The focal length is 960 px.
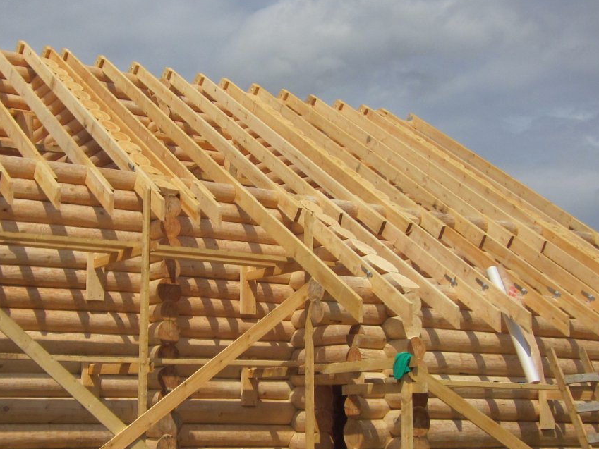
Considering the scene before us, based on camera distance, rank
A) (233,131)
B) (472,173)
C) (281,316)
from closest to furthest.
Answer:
(281,316) < (233,131) < (472,173)

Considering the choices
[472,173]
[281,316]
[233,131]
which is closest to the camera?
[281,316]

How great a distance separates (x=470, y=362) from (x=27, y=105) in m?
5.85

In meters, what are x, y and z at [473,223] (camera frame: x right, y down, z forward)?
(2.06, 0.00, 11.63)

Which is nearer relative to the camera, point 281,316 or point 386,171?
point 281,316

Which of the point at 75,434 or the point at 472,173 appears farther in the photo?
the point at 472,173

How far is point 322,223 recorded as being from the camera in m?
10.0

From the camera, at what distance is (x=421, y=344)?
29.1 feet

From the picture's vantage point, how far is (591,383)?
971 centimetres

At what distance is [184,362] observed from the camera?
883cm

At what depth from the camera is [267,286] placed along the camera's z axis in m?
10.4

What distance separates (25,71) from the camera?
13.0 meters

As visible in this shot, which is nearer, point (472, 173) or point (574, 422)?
point (574, 422)

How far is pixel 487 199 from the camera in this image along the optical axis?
1308 cm

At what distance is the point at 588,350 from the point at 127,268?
5452 mm

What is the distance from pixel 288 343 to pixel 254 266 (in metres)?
0.95

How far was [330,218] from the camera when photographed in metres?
10.5

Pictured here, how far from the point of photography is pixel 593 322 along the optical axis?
9.82 m

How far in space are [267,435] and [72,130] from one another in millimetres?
4856

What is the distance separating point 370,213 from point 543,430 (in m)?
3.00

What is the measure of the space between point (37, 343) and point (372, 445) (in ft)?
11.1

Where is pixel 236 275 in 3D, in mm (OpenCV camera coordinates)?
(-690, 559, 10356)

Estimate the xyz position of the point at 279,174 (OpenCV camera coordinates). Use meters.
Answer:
(-0.25, -0.58, 11.31)
